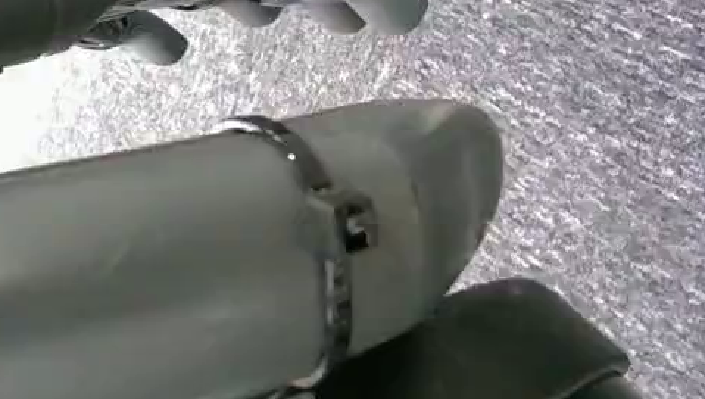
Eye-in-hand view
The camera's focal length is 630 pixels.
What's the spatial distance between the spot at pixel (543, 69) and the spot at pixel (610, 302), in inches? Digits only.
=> 7.5
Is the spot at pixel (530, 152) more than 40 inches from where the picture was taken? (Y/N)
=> N
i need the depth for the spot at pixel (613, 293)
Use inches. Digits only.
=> 20.1
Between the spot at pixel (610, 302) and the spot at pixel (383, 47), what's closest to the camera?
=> spot at pixel (610, 302)
